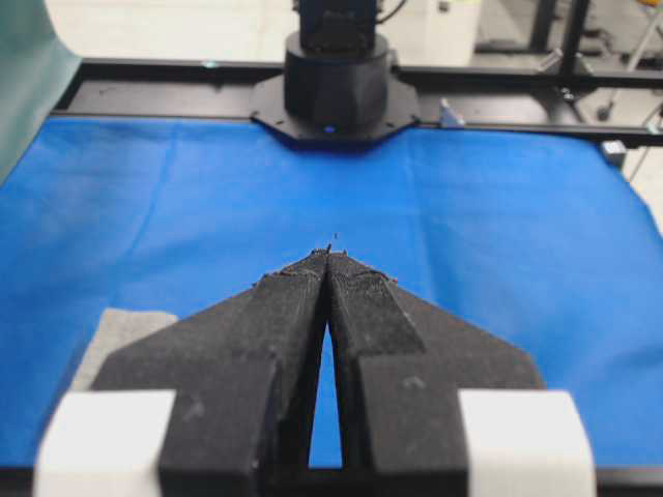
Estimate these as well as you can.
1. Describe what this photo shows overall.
Two dark gripper fingers with pale pads reach over a flat work surface with a smooth blue covering. A light greyish item lies at the left, partly hidden by a finger. At the back, a black round base is mounted on a dark frame.
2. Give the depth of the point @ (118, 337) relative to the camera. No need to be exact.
46 cm
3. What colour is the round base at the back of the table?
The round base is black.
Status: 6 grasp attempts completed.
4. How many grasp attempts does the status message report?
6 grasp attempts
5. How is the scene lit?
Brightly, with fairly even light.
